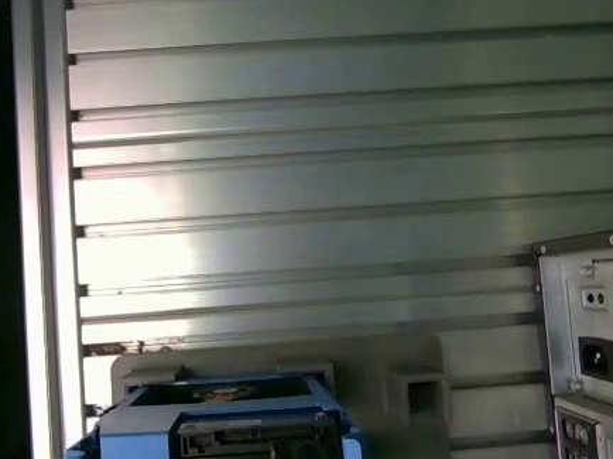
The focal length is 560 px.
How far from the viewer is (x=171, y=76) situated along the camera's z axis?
37.9 centimetres

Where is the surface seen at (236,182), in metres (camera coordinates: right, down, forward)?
(-0.047, -0.031, 0.376)

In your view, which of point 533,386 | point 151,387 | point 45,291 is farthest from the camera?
point 533,386

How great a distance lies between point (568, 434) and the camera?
35.8 centimetres

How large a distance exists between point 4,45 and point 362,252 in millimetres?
1148

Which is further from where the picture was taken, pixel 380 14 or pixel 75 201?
pixel 380 14

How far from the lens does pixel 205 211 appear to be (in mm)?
372

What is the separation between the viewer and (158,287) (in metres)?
0.364

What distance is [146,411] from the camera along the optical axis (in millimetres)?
242

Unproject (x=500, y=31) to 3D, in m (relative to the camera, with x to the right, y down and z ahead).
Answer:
(0.135, -0.138, 0.406)

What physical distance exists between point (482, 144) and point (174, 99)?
213 millimetres

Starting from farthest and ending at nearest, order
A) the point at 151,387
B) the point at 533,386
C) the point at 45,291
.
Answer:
the point at 533,386 > the point at 45,291 > the point at 151,387

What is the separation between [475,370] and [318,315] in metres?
0.111

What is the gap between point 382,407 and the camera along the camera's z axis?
0.364 meters

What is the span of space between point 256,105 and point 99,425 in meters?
0.239

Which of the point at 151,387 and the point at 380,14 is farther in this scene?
the point at 380,14

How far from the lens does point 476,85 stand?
40.0cm

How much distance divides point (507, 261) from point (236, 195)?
0.189 m

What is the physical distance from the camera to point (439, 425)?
1.205 ft

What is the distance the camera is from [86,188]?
365 millimetres

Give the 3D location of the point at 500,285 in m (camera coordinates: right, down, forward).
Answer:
(0.131, 0.038, 0.387)

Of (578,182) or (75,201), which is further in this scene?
(578,182)

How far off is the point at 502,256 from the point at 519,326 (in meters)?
0.049
